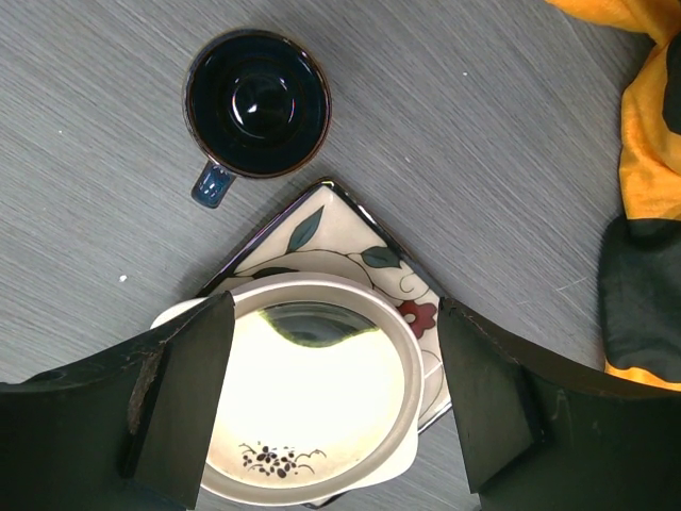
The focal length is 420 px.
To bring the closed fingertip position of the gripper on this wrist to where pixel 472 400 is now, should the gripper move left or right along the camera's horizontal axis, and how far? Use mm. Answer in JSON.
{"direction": "right", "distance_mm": 37}

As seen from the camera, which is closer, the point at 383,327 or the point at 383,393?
the point at 383,327

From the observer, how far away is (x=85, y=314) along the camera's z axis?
0.921 feet

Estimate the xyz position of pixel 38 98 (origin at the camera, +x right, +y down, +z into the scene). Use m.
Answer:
(-0.170, -0.088, 0.232)

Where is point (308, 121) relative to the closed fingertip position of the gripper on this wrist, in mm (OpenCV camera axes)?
(-14, -82, 50)

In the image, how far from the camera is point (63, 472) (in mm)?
63

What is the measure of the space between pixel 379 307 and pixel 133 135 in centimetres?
18.4

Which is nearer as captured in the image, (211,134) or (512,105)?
(211,134)

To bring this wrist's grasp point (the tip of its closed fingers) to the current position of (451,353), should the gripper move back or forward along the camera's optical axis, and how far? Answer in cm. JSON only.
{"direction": "back", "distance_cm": 2.0}

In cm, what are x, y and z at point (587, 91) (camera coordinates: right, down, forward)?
(16.8, -11.2, 28.2)

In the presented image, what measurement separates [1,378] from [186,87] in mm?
260

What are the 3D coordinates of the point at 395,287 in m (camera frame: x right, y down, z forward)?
(0.038, 0.023, 0.296)

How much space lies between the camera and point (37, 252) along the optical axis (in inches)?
10.28

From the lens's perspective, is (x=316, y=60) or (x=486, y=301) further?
(x=486, y=301)

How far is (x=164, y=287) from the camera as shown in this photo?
28.3 centimetres

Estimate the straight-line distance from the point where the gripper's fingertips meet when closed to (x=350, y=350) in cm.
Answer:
15.1

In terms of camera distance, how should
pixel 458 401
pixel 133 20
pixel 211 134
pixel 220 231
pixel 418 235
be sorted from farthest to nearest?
pixel 418 235 > pixel 220 231 > pixel 133 20 > pixel 211 134 > pixel 458 401

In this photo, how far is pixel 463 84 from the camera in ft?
0.88

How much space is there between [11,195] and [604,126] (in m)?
0.39

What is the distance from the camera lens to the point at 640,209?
301 millimetres

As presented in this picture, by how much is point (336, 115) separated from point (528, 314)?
0.733 ft

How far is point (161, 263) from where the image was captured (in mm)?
277

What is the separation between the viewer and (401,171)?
282mm

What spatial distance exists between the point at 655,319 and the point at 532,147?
6.73 inches

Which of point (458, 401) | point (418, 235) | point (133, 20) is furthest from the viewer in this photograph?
point (418, 235)

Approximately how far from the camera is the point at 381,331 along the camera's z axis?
28.0 cm

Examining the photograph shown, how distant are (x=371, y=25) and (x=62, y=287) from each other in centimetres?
25.8
